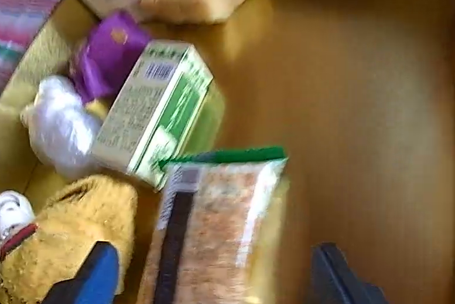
How wide does the green-and-white carton measure?
Around 4.1 cm
What depth does the camera see the gold tray at?
Around 19.0 cm
Which of the green-and-white carton and the yellow fuzzy cloth is at the front, depth-wise?
The yellow fuzzy cloth
